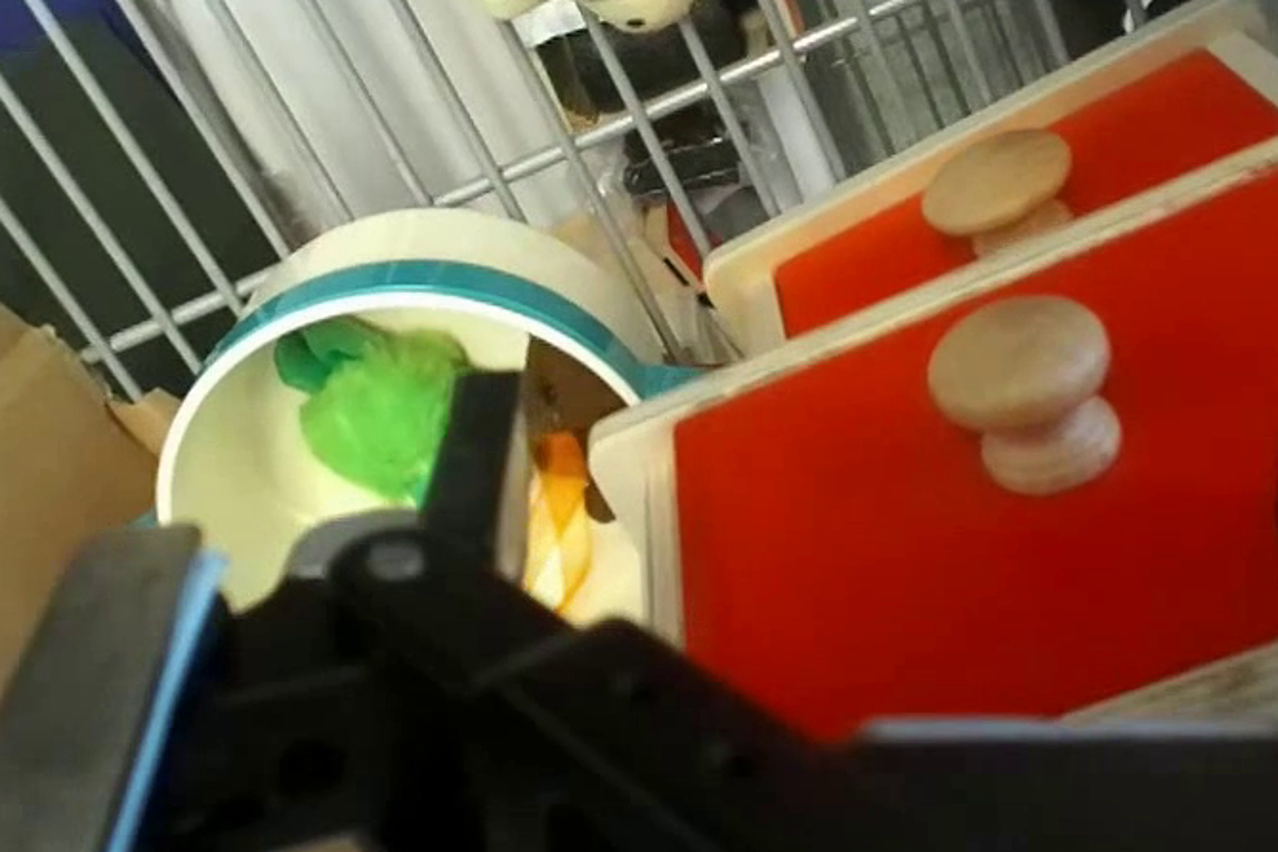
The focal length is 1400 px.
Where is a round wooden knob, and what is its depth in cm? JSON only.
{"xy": [1021, 363], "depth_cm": 20.3}
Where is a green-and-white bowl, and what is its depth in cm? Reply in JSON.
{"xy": [468, 253], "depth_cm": 32.9}
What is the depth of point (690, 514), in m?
0.227
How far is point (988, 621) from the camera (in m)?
0.180
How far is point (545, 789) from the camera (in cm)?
9.1
